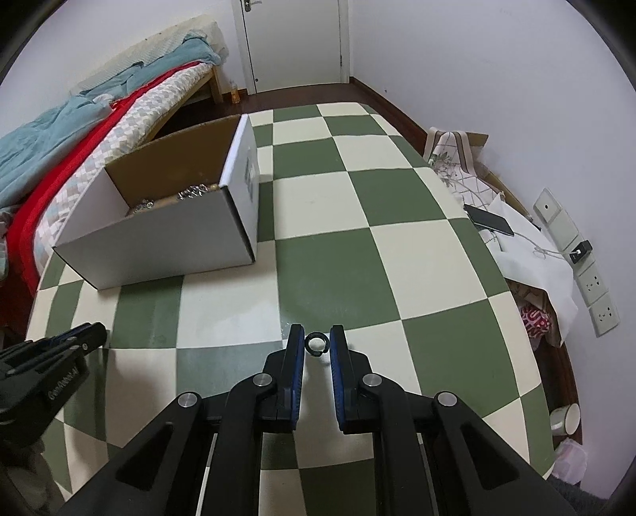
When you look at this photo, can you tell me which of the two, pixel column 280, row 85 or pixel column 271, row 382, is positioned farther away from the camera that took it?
Pixel column 280, row 85
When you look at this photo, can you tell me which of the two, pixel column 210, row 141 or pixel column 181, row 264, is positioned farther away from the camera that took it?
Pixel column 210, row 141
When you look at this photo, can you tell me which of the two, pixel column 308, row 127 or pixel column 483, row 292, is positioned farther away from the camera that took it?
Pixel column 308, row 127
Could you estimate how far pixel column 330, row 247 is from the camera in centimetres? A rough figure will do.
About 18 centimetres
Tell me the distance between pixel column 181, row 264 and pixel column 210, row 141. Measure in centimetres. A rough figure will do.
About 12 centimetres
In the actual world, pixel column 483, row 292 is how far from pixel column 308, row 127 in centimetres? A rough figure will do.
About 30 centimetres
